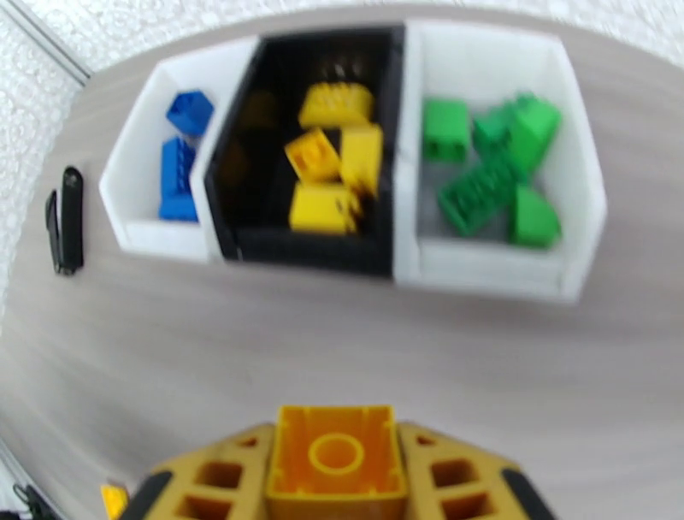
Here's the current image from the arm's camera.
- So how far away from us is the spot at pixel <597, 257> in this picture? Round it. Tell me briefly.
- Roughly 21 cm from the viewpoint.
- Checking: how far is the spot at pixel <219, 349> from my camera right now? Round it. Tell me briefly.
- Close to 26 cm.
- I'd like the distance from the camera to the spot at pixel <93, 19>. Round it. Tell me briefly.
- Roughly 38 cm from the viewpoint.
